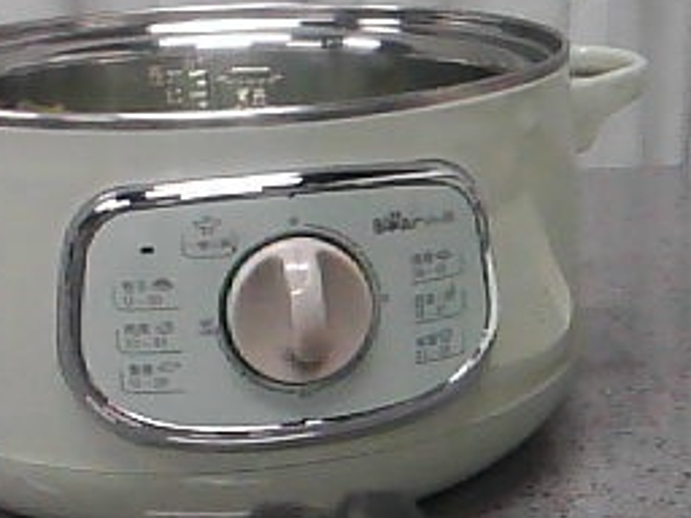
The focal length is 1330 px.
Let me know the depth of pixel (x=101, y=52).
54.3 cm
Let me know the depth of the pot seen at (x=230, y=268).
34.3 cm
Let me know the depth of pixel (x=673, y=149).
85.1 cm
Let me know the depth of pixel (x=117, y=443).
36.1 cm
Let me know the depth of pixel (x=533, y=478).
43.7 cm
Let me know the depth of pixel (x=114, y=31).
55.0 cm
